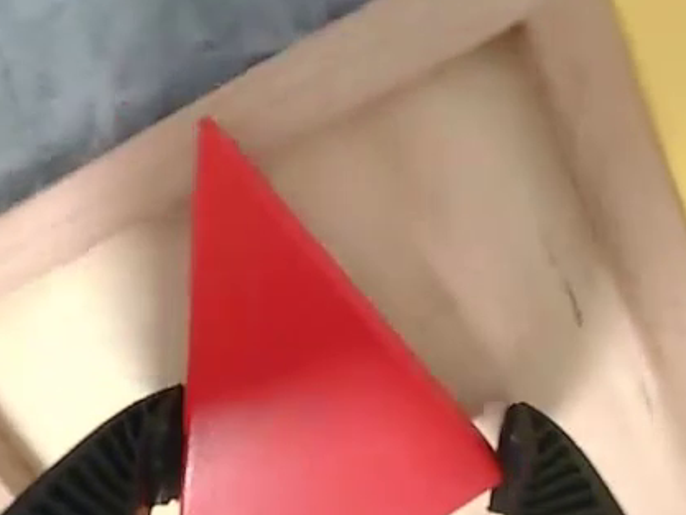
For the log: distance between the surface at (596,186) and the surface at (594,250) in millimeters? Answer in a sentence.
I get 11 millimeters.
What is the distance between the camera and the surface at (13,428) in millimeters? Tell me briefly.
Roughly 125 millimeters from the viewpoint.
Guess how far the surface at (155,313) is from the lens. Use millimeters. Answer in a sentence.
Its depth is about 119 millimeters.
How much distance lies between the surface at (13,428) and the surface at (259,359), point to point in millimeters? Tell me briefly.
approx 52 millimeters
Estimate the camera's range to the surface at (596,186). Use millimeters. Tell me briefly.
Approximately 110 millimeters.
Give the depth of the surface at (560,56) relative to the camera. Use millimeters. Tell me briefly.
Looks like 101 millimeters.
